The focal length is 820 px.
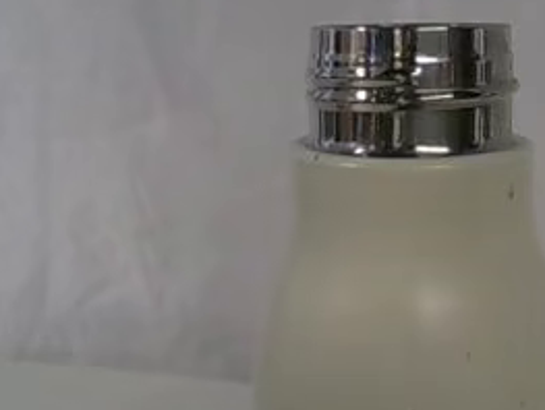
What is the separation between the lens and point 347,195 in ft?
0.477

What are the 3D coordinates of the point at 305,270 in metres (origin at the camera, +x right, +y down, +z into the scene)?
(0.007, 0.013, 0.161)

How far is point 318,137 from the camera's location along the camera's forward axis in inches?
6.08

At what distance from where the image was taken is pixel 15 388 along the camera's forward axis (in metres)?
0.553

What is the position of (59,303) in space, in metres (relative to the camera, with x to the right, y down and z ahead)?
(-0.162, 0.077, 0.646)

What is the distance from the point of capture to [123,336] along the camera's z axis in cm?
63.1

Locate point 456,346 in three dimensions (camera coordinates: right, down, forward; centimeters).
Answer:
(3.2, 2.4, 13.7)

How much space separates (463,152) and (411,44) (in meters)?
0.021

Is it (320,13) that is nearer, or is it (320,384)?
(320,384)

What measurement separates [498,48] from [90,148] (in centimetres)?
48.9

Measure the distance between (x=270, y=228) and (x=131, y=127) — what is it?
12.0 cm

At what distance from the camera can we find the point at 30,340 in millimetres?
664

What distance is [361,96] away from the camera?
0.147m

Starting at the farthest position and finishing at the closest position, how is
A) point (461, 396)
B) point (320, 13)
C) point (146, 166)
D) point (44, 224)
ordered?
1. point (44, 224)
2. point (146, 166)
3. point (320, 13)
4. point (461, 396)

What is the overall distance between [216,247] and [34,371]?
0.151m

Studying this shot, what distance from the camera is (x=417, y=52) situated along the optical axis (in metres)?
0.143

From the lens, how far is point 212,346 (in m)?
0.603

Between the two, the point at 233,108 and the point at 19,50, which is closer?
the point at 233,108

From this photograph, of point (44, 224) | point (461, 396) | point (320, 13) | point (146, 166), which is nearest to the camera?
point (461, 396)

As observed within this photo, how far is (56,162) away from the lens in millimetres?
619

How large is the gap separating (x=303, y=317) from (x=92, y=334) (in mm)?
507

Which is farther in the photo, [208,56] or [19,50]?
[19,50]

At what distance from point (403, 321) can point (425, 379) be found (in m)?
0.011
